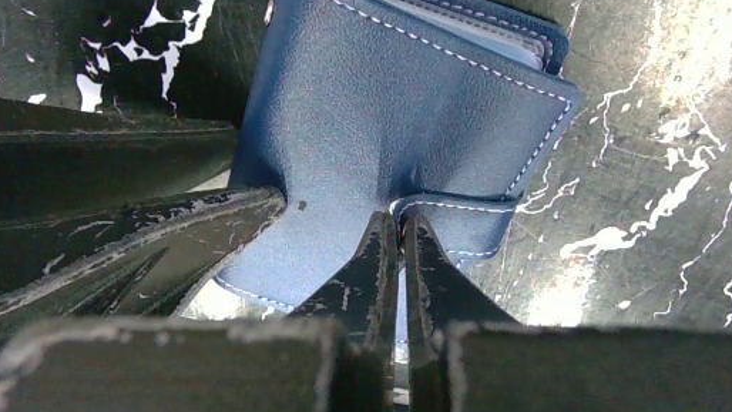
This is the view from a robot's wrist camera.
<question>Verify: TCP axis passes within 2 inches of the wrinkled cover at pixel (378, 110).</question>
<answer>Yes.</answer>
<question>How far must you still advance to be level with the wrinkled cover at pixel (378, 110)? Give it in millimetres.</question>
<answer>15 millimetres.</answer>
